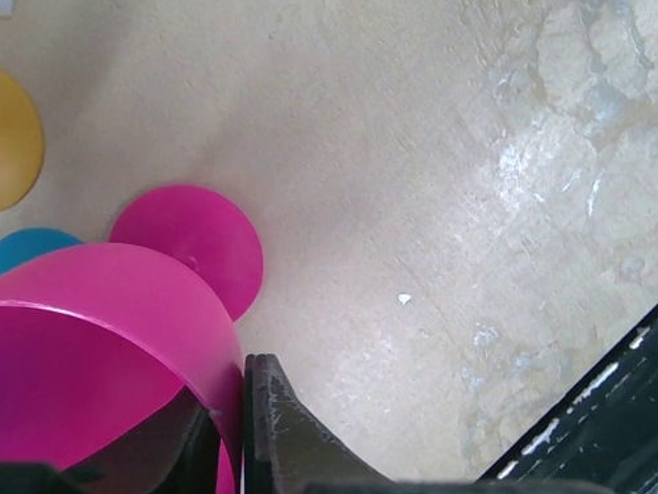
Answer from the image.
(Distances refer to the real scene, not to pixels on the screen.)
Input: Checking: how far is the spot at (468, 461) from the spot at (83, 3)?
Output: 298 mm
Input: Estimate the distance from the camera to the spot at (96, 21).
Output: 256 mm
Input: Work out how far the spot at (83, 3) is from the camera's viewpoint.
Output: 254 mm
